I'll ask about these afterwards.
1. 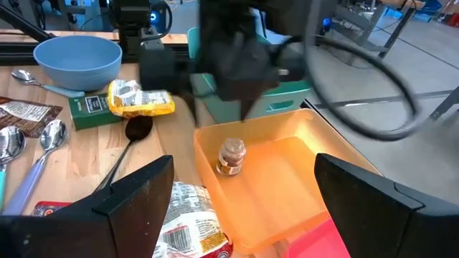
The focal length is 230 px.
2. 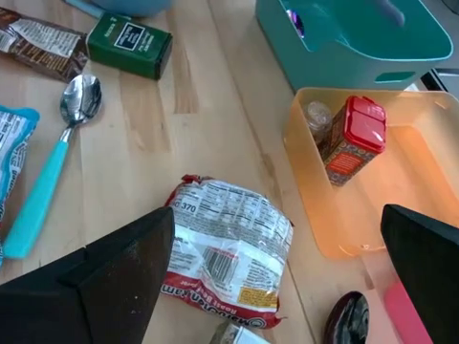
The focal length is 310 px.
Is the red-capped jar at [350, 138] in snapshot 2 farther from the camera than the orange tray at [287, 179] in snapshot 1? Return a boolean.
false
